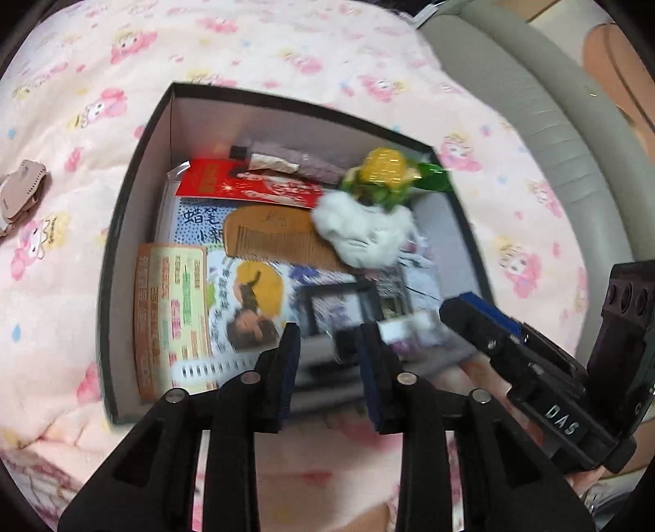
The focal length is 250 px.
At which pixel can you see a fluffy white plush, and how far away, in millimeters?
(364, 233), 189 millimeters

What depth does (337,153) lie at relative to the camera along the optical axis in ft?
0.82

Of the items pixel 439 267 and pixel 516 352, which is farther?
pixel 439 267

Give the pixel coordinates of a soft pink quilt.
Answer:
(62, 254)

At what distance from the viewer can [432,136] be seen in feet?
1.16

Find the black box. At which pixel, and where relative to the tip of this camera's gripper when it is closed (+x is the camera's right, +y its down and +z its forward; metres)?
(135, 172), offset (-0.115, -0.093, -0.018)

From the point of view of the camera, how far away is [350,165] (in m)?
0.26

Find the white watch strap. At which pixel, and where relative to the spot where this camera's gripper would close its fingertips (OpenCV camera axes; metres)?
(213, 368), offset (-0.073, 0.031, 0.013)

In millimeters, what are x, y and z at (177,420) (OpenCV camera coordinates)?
(-44, 45, 55)

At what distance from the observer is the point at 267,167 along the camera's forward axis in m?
0.22

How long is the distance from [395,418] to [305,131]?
0.24 metres

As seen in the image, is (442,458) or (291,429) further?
(291,429)

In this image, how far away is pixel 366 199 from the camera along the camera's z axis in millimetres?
232

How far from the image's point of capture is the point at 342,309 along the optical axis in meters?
0.20

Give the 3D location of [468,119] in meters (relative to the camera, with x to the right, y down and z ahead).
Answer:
(0.275, -0.285, 0.361)

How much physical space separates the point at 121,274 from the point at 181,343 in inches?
2.35

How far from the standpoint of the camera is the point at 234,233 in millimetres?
182

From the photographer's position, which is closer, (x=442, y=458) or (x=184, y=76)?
(x=442, y=458)

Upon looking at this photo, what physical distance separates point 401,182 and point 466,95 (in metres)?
0.42

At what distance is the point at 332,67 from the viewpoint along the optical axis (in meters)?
0.36

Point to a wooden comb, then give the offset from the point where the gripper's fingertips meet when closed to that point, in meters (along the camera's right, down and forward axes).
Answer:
(274, 237), offset (-0.040, -0.059, 0.065)

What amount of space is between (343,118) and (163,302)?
0.22 metres
